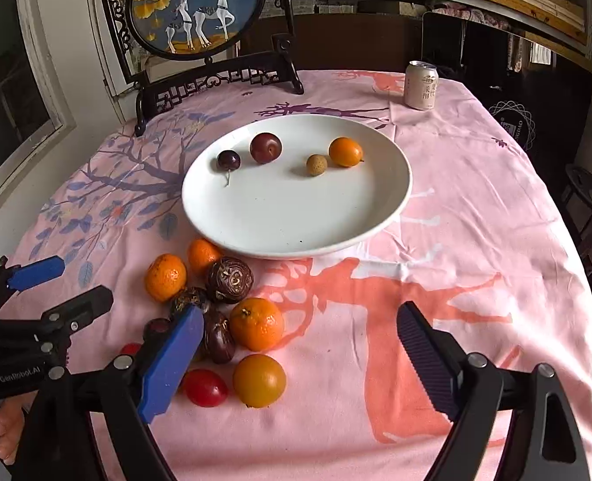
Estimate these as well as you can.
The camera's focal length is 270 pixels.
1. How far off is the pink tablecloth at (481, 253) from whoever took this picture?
225 mm
